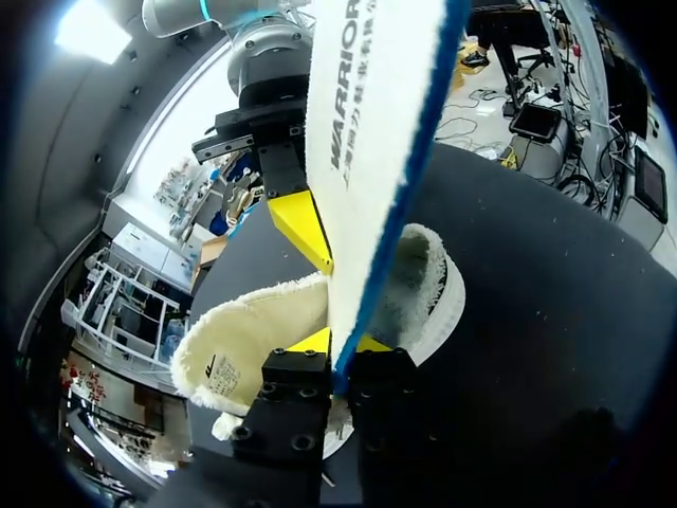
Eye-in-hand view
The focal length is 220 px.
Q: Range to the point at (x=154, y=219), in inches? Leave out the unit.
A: 133.2
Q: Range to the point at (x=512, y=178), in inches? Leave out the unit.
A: 5.9
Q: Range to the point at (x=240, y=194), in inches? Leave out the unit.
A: 44.4
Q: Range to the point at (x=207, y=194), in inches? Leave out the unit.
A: 141.5
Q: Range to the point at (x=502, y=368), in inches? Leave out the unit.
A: 3.8
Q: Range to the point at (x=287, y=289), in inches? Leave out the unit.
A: 5.3
